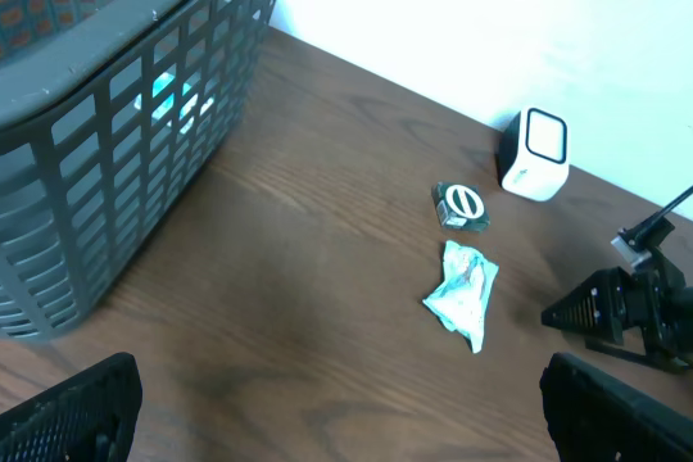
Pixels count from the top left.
In which direction and by how much should the end effector translate sideways to align with the crinkled turquoise plastic packet? Measure in mm.
right: 126
Tell me how much farther the gripper must advance to line up with the crinkled turquoise plastic packet. Measure in mm. Number only.
295
